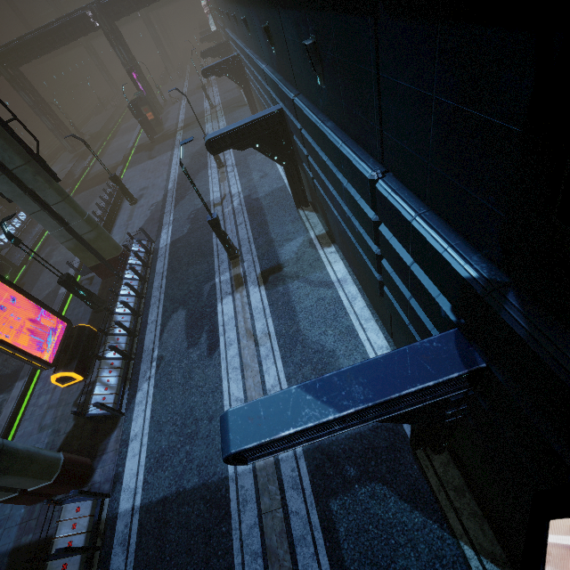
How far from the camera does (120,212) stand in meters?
22.5

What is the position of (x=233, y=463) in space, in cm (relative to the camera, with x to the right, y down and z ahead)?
(-71, 248, 396)

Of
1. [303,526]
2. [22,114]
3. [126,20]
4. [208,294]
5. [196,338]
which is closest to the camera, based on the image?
[303,526]

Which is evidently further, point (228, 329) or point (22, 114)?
point (22, 114)

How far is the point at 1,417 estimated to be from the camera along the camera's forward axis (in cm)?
1269

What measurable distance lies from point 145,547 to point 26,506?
505cm

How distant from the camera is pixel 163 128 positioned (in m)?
35.4

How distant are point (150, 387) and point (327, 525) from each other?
24.8ft

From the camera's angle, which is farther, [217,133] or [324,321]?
[217,133]

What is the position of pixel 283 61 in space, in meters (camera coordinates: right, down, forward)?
(-0.04, -7.34, 9.34)

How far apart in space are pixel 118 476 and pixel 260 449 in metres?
8.08

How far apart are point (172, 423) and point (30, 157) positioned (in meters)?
12.4

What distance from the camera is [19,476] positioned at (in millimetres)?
7547

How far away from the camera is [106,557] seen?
7691 mm

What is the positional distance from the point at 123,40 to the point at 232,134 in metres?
39.5

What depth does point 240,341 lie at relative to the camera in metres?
11.0

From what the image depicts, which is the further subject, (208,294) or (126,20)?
(126,20)

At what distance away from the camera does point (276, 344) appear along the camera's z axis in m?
10.4

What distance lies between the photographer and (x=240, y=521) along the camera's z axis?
7.32m

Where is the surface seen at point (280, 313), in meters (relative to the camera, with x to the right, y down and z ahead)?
(-0.19, 1.14, 11.26)

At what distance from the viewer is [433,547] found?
603cm

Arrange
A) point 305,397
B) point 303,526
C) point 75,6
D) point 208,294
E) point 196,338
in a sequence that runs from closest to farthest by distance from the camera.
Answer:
point 305,397 < point 303,526 < point 196,338 < point 208,294 < point 75,6

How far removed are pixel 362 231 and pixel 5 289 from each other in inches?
520
